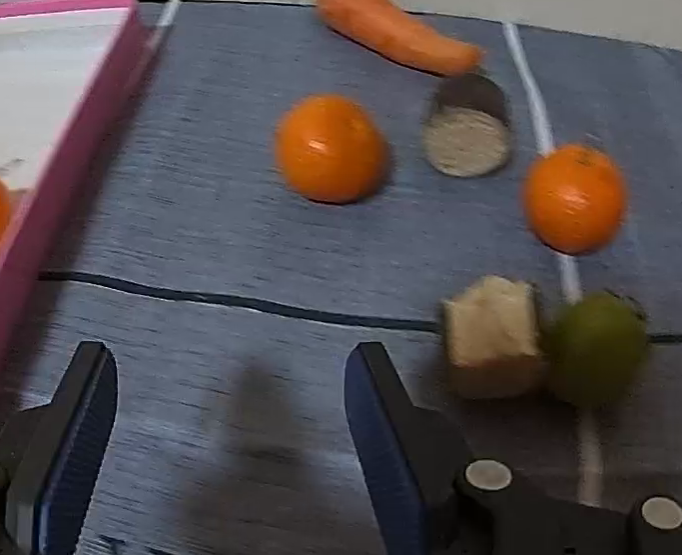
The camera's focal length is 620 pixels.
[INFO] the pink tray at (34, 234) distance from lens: 19 centimetres
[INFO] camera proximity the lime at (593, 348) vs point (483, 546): point (483, 546)
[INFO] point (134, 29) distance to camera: 28 centimetres
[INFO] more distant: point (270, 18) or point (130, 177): point (270, 18)
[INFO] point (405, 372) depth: 19 centimetres
